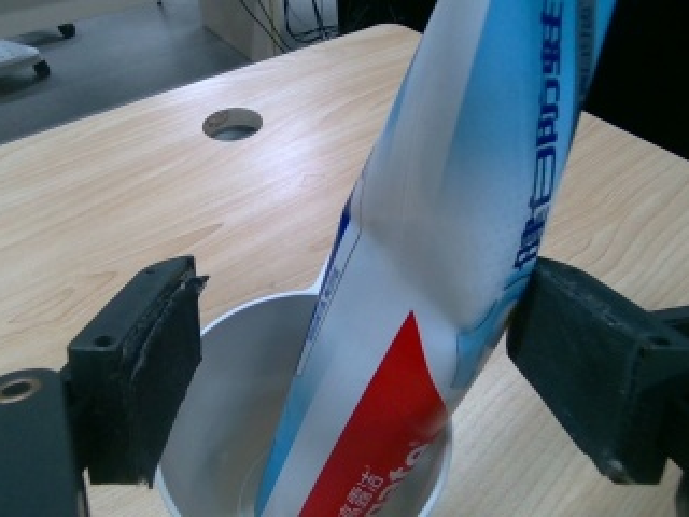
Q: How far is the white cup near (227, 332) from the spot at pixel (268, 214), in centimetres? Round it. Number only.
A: 18
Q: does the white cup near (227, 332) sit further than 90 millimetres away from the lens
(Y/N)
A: Y
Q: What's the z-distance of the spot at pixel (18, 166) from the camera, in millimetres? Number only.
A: 336
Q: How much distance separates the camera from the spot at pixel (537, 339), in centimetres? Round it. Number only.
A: 9
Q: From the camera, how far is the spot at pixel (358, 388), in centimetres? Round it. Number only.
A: 9
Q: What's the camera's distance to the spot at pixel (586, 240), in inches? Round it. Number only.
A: 12
